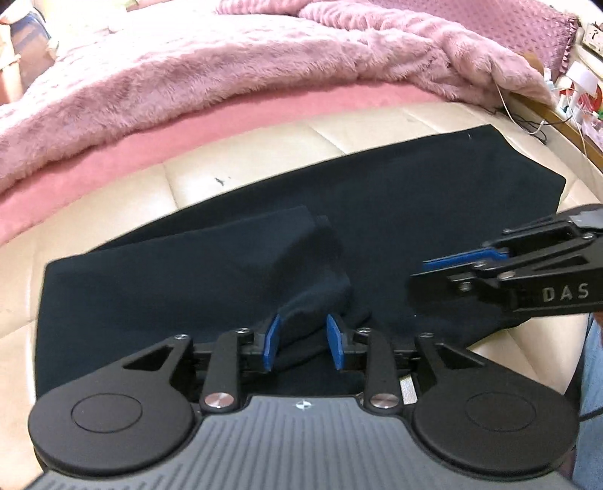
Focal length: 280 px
camera to the spot at x=340, y=184 distance pls
(A) 18.7 cm
(B) 12.7 cm
(C) 27.4 cm
(D) 8.6 cm
(C) 27.4 cm
What distance is there between the dark pants at pixel x=234, y=260 and the cream bed at pixel x=113, y=189?
(A) 31.5 cm
(B) 22.3 cm
(B) 22.3 cm
Depth to the spot at x=253, y=183, please.
(A) 18.1 cm
(B) 26.9 cm
(B) 26.9 cm
How far is the cream bed at pixel x=113, y=189 from me, looking through this camera?
(A) 28.5 cm
(B) 72.8 cm
(C) 45.6 cm
(D) 17.8 cm
(A) 28.5 cm
how far away is the dark pants at pixel x=234, y=260 from the camera in this shot
(A) 9.4 cm
(B) 19.4 cm
(B) 19.4 cm
what is distance of the spot at x=154, y=121 to the camera
(A) 32.9 cm
(B) 23.2 cm
(A) 32.9 cm
Quick one: depth of the spot at x=485, y=363?
(A) 4.2 cm
(B) 6.9 cm
(B) 6.9 cm
Quick one: the spot at x=148, y=330 or the spot at x=418, y=153, which is farther out from the camera?
(A) the spot at x=418, y=153
(B) the spot at x=148, y=330
(A) the spot at x=418, y=153
